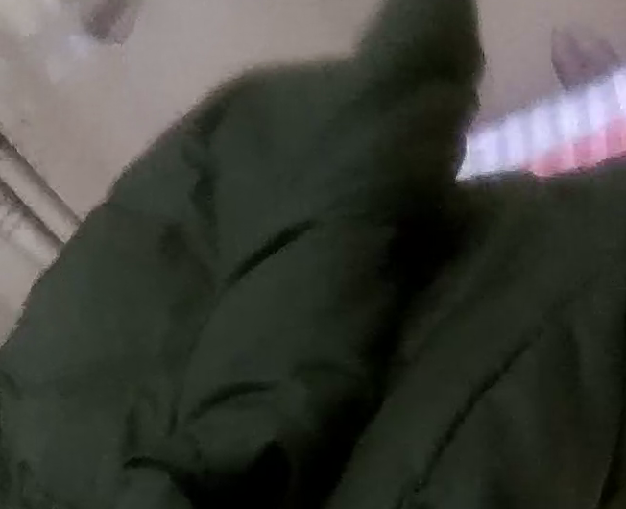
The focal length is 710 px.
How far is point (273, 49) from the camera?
2.135 feet

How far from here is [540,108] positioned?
0.554 metres

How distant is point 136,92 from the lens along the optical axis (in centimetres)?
73.3

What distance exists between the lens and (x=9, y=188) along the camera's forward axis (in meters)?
0.809

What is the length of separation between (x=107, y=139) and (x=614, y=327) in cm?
72.9

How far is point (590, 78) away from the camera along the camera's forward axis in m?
0.519

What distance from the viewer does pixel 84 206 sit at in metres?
0.783

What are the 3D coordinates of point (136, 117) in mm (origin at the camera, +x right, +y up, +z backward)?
(-186, 151, -748)

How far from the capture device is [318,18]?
611 mm

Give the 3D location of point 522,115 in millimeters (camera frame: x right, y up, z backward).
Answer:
(171, 117, -563)

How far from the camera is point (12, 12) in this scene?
2.246ft
